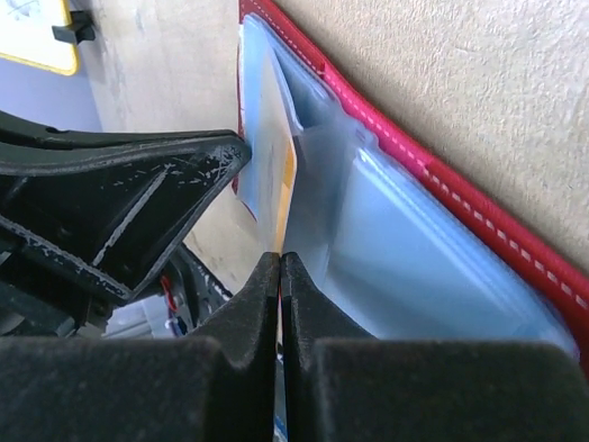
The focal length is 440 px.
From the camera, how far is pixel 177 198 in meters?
0.184

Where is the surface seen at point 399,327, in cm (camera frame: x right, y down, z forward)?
(3.1, 3.1, 13.0)

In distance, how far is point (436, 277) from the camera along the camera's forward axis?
0.110 m

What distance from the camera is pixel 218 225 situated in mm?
285

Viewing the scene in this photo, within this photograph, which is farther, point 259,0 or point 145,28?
point 145,28

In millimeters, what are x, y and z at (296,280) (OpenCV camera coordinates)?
(0, 16, 116)

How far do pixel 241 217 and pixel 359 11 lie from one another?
145mm

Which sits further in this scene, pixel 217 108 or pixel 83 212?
pixel 217 108

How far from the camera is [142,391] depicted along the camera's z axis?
3.2 cm

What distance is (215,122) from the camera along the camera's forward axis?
233mm

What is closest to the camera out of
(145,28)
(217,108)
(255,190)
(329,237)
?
(329,237)

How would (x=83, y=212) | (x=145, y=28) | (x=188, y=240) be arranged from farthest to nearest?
(x=188, y=240), (x=145, y=28), (x=83, y=212)

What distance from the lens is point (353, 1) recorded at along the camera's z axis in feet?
0.389

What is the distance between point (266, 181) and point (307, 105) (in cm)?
4.2

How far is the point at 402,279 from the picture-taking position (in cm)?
12.2

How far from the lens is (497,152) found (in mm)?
96

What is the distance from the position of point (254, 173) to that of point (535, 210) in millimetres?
118

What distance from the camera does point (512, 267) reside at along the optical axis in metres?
0.096

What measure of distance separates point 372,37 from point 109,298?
144 millimetres

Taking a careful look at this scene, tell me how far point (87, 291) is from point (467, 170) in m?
0.152

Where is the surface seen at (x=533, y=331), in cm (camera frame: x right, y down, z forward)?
(4.8, 2.2, 9.0)
